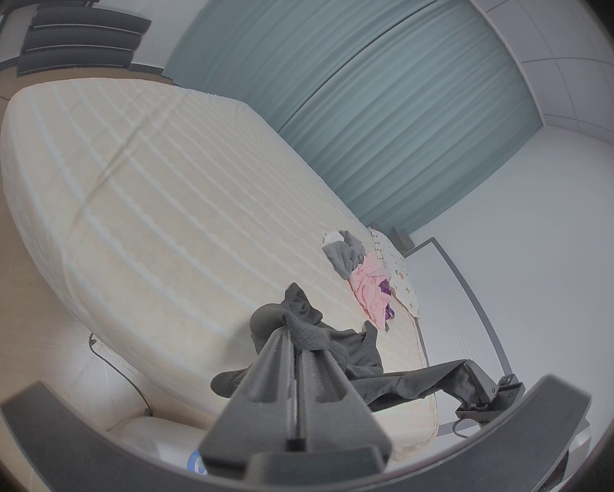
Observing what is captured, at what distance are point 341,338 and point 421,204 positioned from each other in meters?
1.803

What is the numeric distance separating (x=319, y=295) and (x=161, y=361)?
0.413m

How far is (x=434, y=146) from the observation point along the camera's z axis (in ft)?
4.463

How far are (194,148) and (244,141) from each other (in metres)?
0.339

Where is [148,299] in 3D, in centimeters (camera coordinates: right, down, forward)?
(-22.7, 8.1, 20.5)

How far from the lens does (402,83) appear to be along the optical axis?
112.1 cm

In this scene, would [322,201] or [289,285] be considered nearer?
[289,285]

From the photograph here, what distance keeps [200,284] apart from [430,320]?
1.362 meters

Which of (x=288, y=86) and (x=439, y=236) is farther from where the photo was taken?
(x=439, y=236)

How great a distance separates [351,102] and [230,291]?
170.9cm

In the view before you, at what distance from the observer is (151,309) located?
7.97 inches

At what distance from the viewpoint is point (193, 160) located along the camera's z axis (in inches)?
16.44

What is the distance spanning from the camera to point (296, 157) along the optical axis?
1224 mm

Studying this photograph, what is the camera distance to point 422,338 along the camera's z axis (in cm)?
102.2

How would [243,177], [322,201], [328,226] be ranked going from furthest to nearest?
[322,201] → [328,226] → [243,177]

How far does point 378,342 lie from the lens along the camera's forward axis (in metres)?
0.630

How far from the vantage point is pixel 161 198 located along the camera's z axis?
0.292 m

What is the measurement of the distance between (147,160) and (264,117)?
1.521 metres

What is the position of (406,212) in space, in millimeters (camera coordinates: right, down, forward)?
(1051, -347, 1790)

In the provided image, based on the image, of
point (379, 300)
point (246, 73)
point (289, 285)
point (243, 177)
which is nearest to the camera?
point (289, 285)

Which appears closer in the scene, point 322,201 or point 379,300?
point 379,300

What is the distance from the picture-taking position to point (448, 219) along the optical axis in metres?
1.549

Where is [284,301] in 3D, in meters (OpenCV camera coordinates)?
(-0.050, 0.125, 0.401)
